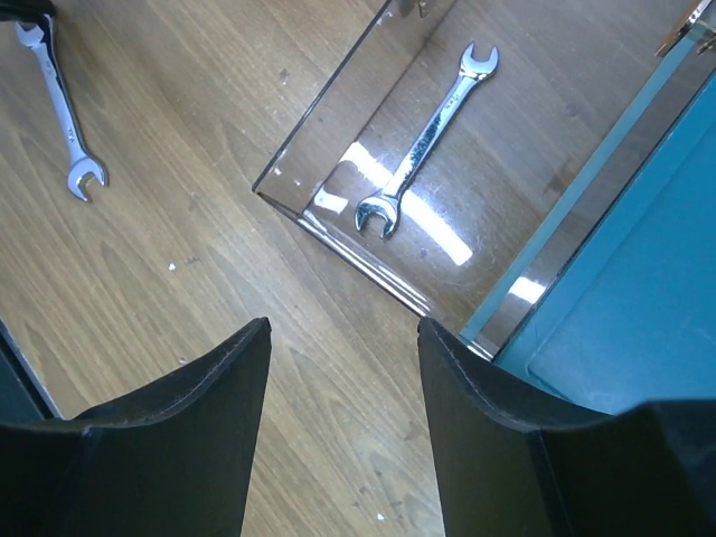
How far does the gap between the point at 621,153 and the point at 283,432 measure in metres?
0.292

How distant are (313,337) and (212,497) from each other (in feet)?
0.719

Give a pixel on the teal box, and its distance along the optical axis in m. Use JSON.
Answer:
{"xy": [627, 302], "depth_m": 0.130}

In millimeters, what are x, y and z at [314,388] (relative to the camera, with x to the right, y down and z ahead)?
(-32, 83, 308)

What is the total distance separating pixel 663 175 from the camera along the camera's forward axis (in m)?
0.127

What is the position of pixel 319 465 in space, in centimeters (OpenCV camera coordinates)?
(-2.9, 13.6, 30.5)

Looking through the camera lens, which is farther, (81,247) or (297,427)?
(81,247)

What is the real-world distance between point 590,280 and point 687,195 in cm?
3.8

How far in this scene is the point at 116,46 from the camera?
1.148 ft

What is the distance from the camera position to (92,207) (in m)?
0.346

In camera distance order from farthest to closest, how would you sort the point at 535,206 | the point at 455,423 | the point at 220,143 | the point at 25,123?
the point at 25,123 → the point at 220,143 → the point at 535,206 → the point at 455,423

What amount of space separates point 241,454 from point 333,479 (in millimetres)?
214

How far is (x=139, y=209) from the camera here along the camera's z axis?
13.34 inches

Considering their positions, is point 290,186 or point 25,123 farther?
point 25,123

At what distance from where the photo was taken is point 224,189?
32.7cm

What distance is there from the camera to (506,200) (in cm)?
29.1

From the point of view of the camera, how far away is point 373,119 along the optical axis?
0.310 metres

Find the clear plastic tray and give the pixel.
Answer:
[336, 241]

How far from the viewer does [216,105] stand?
332mm
